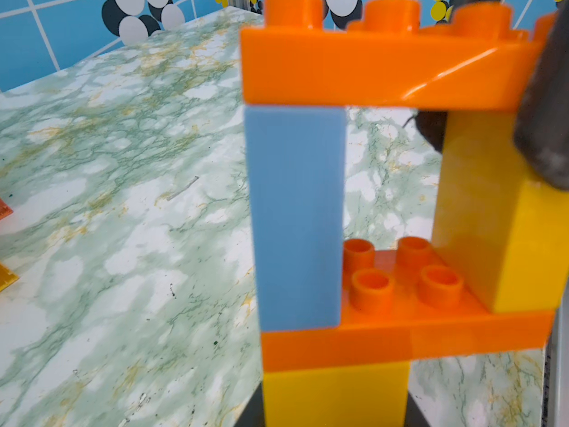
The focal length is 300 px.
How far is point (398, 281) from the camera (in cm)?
7.3
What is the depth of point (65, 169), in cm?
33.4
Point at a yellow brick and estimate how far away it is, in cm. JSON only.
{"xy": [333, 411], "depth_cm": 6.7}
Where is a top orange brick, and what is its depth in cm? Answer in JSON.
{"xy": [463, 65], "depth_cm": 4.8}
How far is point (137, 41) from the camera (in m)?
0.557
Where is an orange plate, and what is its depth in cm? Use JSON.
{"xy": [417, 331], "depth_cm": 6.2}
